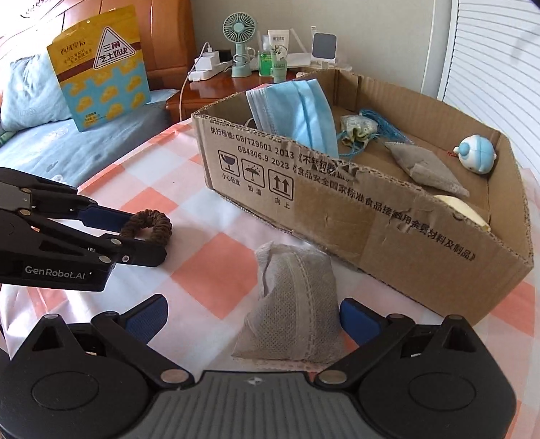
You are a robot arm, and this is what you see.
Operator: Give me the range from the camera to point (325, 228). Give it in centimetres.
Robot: 17.6 cm
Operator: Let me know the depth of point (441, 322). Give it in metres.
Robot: 0.147 m
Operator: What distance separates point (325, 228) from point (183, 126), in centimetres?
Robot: 26.8 cm
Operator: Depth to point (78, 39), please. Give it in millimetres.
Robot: 424 mm
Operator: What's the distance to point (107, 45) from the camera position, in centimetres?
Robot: 49.3 cm
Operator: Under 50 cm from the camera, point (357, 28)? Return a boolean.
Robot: False
